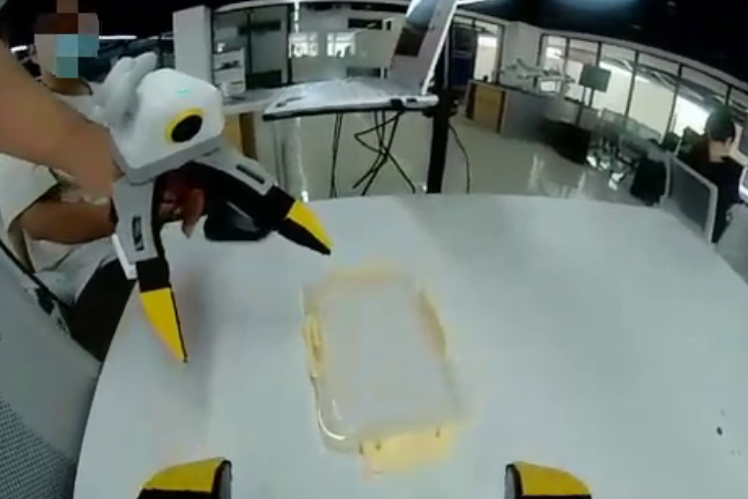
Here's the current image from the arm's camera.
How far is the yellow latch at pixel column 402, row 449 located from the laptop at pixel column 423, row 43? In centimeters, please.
My estimate is 59.0 centimeters.
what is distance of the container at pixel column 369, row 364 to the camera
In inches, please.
Maybe 10.6 inches.
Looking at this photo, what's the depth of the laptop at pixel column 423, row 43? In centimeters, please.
Looks like 45.2 centimeters.
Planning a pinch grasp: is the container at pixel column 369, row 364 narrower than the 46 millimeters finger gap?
nope
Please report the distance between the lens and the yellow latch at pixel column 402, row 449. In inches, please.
About 8.4 inches.
